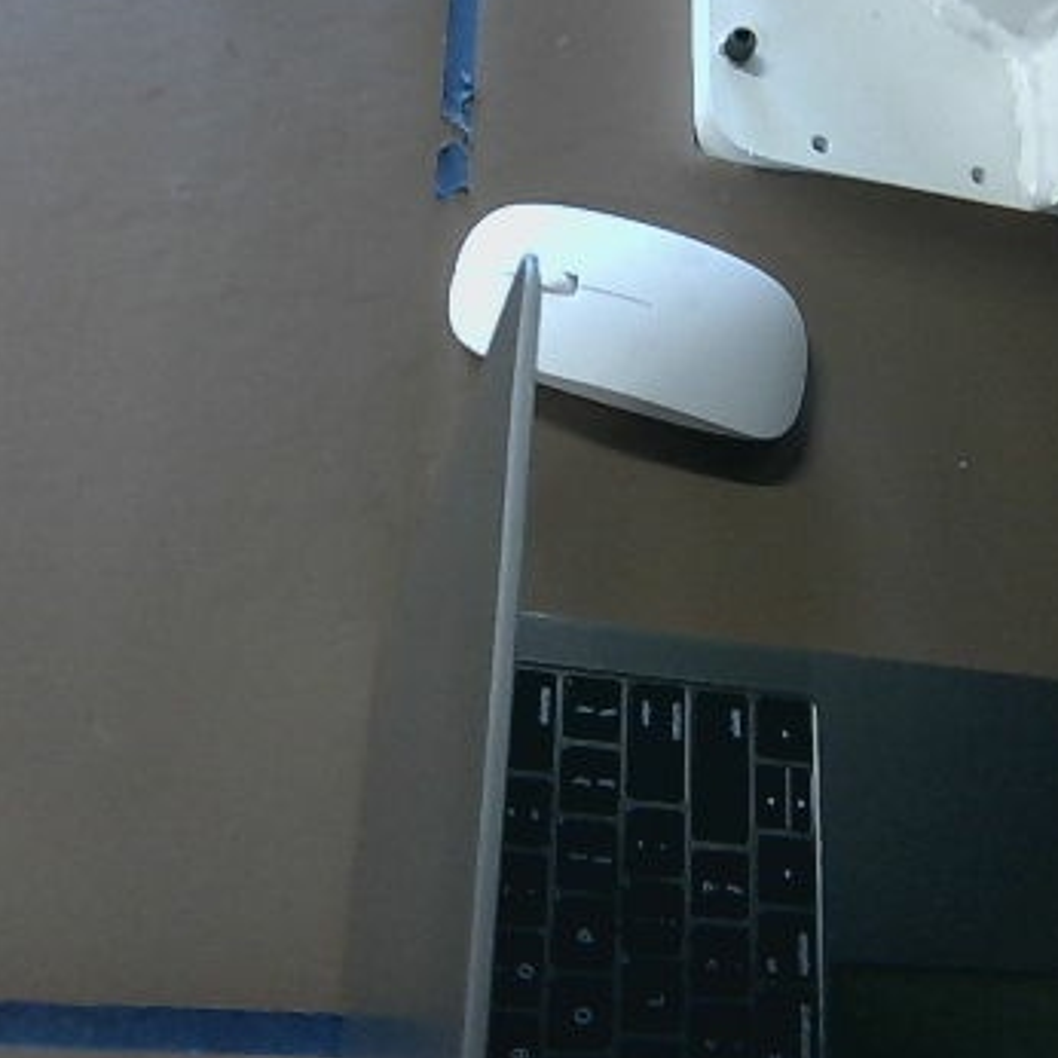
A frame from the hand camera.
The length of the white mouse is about 0.10 m.
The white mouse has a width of 0.05 m.
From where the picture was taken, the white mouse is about 0.39 m away.
